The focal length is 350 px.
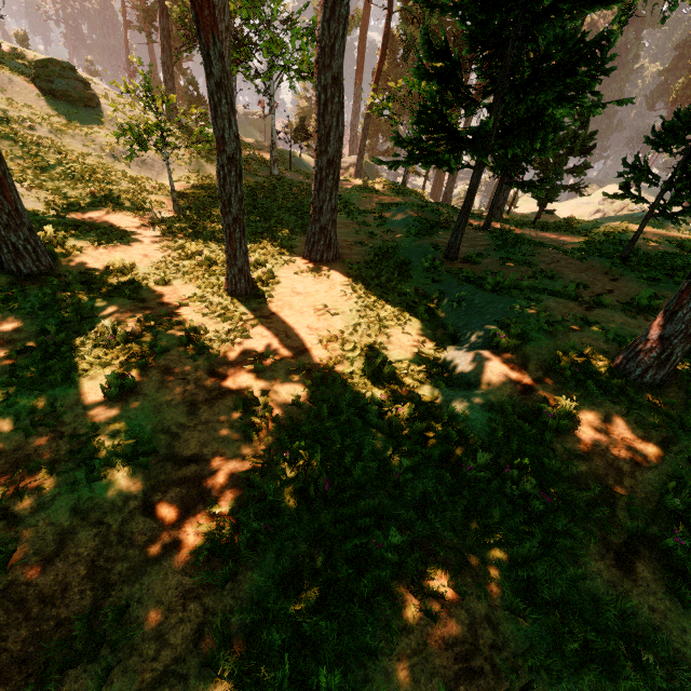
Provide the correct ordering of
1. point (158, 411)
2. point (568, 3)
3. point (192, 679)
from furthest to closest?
1. point (568, 3)
2. point (158, 411)
3. point (192, 679)

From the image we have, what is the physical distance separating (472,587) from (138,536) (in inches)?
169

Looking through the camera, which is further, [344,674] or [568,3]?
[568,3]

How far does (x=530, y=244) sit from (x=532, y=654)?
15646mm

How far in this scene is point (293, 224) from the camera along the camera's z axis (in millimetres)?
16922

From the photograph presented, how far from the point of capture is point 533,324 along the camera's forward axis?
802 cm

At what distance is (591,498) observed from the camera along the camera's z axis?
5090 mm

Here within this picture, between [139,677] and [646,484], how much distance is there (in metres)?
6.89

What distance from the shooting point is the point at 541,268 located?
41.7ft

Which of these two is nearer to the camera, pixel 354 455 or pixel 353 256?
pixel 354 455

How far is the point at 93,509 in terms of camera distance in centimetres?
472

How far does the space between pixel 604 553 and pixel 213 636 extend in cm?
486

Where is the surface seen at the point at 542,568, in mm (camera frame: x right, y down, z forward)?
(2480, 2806, 4348)

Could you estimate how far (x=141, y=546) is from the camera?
4.36 meters

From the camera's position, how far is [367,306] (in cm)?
1004

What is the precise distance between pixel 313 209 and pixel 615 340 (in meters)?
9.61

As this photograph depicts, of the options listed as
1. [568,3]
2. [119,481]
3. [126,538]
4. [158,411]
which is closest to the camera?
[126,538]

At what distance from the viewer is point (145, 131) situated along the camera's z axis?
1484 centimetres

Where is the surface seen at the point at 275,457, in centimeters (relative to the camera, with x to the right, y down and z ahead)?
(-110, 177, 548)

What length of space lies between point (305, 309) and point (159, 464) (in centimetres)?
558

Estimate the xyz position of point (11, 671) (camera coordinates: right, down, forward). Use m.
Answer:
(-3.23, 3.15, 3.34)

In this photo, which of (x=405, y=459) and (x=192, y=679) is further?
(x=405, y=459)

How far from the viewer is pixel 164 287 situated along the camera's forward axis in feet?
33.6
